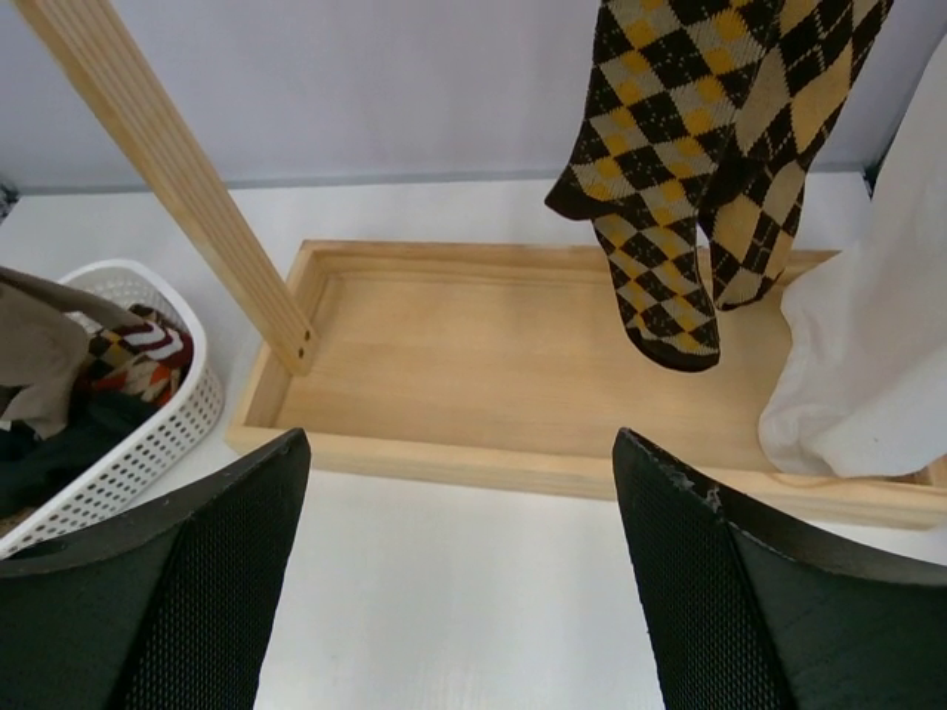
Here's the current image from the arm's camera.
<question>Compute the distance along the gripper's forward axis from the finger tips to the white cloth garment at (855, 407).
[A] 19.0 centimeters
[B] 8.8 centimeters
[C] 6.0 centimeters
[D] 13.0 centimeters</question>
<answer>D</answer>
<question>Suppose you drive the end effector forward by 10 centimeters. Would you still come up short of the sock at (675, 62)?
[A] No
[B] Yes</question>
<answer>B</answer>
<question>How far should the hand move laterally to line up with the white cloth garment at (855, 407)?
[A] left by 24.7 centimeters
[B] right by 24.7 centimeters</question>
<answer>B</answer>
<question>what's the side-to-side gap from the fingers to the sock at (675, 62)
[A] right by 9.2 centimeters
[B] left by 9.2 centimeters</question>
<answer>A</answer>
